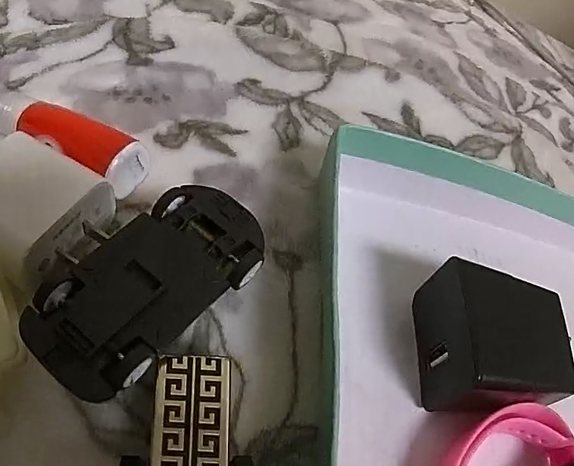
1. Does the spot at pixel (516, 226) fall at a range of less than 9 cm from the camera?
No.
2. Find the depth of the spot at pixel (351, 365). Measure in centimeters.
~13.9 cm.
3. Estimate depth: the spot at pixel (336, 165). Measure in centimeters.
~14.6 cm.
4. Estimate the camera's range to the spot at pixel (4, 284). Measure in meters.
~0.108 m.
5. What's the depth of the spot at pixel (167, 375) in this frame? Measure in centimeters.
~11.3 cm.
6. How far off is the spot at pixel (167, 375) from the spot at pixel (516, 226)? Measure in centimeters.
~16.3 cm.
